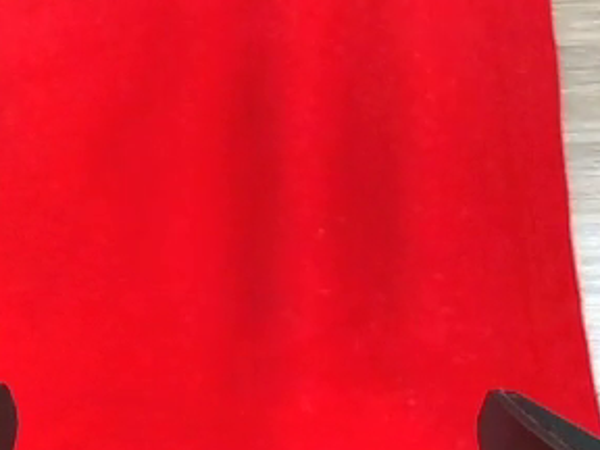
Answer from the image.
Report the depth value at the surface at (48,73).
about 30.7cm

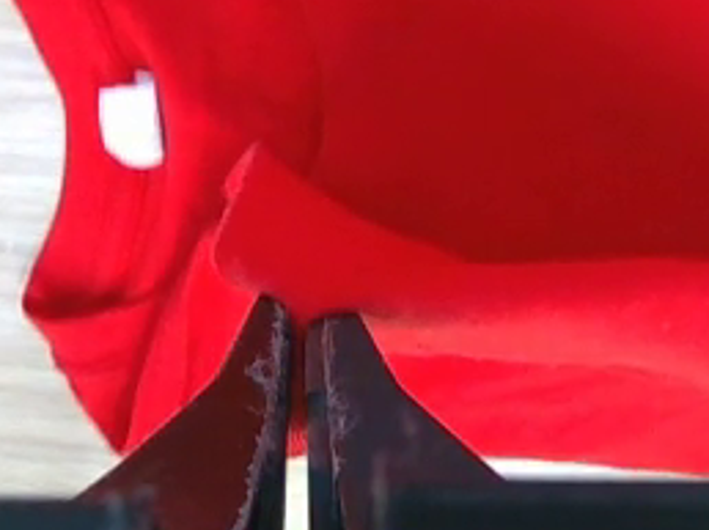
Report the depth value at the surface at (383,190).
about 32.8cm

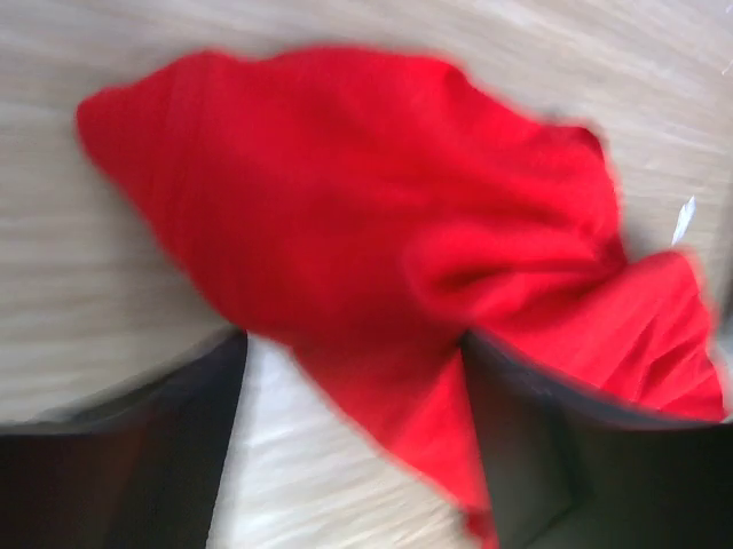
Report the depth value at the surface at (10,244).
about 11.3cm

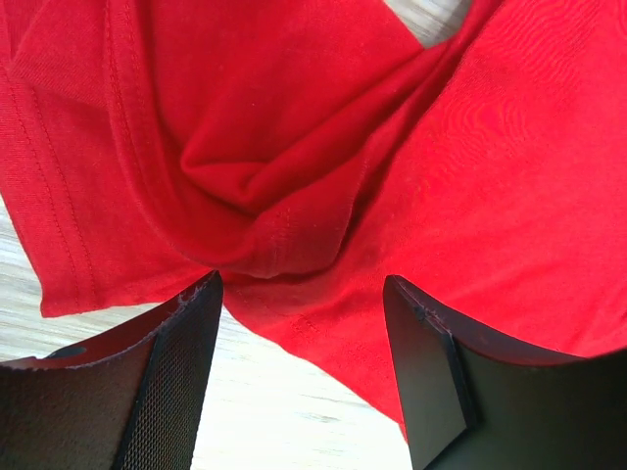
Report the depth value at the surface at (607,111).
about 16.2cm

